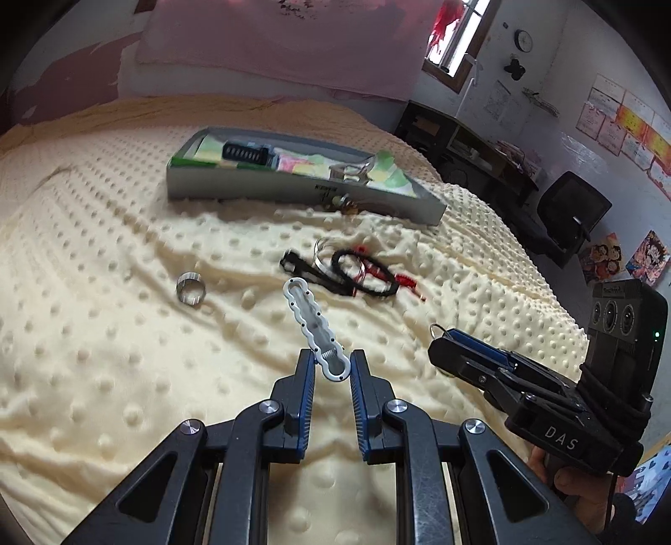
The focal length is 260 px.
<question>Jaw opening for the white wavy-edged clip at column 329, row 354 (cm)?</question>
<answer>1.3 cm</answer>
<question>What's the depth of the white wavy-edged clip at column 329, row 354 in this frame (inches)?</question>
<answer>4.7 in</answer>
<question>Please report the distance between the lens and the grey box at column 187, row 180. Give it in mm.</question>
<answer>201 mm</answer>
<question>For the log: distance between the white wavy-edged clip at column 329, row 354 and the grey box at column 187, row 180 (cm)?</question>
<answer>20.9 cm</answer>
